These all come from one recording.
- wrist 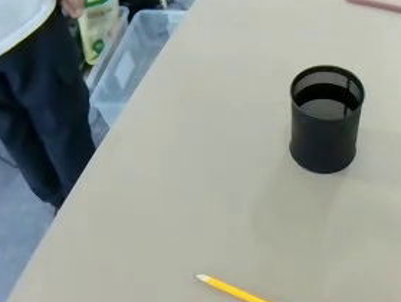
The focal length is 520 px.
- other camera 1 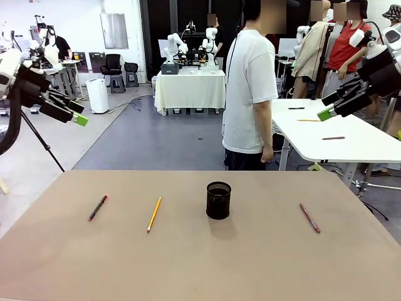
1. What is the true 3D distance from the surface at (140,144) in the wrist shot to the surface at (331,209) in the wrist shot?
Roughly 25.9 centimetres
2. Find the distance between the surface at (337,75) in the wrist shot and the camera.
Roughly 58.9 centimetres
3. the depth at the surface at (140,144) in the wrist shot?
Roughly 67.9 centimetres
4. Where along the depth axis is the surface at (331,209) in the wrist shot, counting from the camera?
Roughly 58.5 centimetres
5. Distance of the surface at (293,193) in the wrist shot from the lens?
Roughly 60.6 centimetres
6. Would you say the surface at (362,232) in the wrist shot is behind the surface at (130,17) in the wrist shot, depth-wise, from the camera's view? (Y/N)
N
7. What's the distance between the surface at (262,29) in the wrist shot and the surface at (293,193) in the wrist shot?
Roughly 29.9 centimetres
